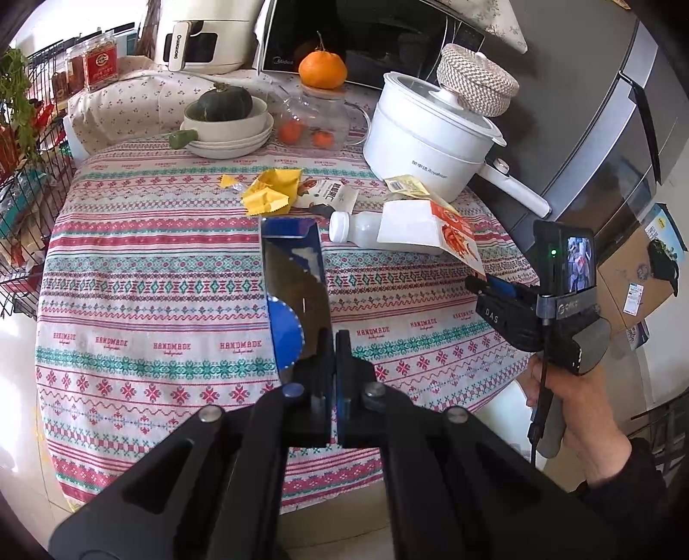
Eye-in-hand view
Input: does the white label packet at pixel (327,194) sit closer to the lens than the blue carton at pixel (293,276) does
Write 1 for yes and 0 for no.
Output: 0
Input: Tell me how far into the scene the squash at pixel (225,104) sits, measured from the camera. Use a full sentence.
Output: From where the picture was taken, the squash at pixel (225,104) is about 337 mm away.
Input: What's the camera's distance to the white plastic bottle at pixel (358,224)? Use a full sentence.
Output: In this image, the depth of the white plastic bottle at pixel (358,224) is roughly 320 mm.
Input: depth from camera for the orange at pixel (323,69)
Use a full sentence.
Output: In camera coordinates, the orange at pixel (323,69) has a depth of 328 mm.
